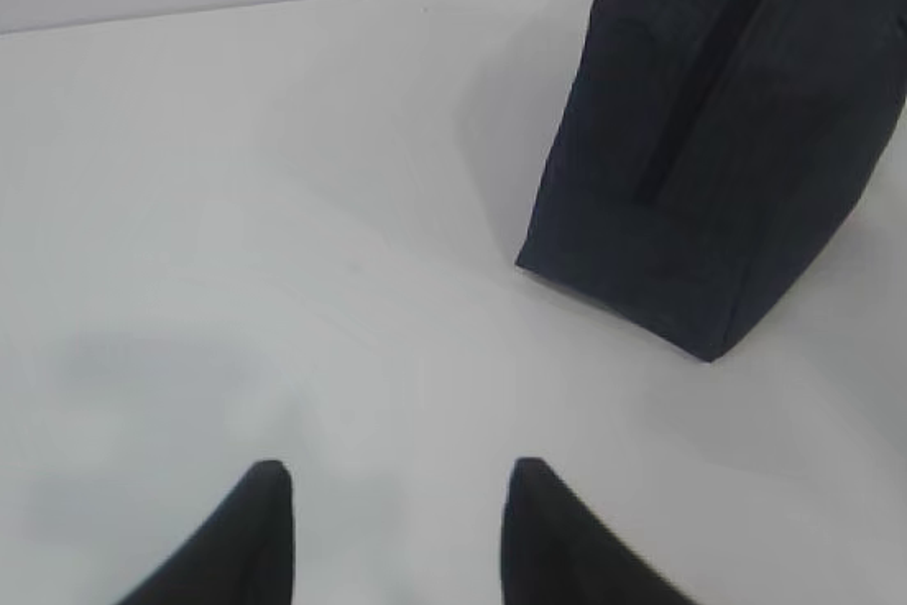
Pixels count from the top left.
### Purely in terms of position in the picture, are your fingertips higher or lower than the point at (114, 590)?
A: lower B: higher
B

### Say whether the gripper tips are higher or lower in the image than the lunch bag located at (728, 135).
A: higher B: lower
B

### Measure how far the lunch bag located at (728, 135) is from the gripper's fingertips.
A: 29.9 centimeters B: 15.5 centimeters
A

